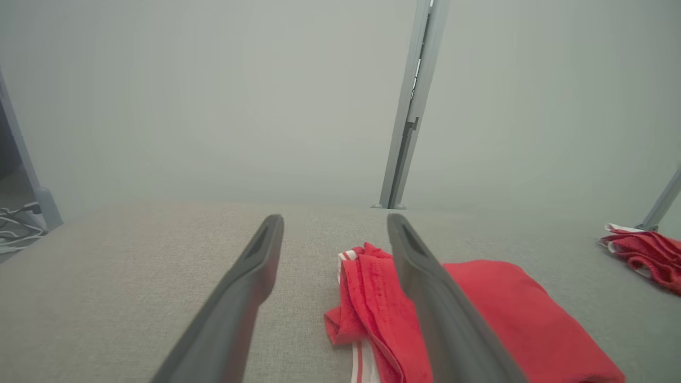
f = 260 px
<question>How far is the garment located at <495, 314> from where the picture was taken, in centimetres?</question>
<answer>21.4 centimetres</answer>
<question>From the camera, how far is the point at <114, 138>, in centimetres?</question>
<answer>62.3 centimetres</answer>
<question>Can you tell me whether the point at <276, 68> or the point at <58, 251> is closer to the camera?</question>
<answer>The point at <58, 251></answer>
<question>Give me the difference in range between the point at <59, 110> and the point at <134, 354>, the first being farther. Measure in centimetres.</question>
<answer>38.0 centimetres</answer>
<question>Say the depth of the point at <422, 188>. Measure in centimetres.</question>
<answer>78.5 centimetres</answer>
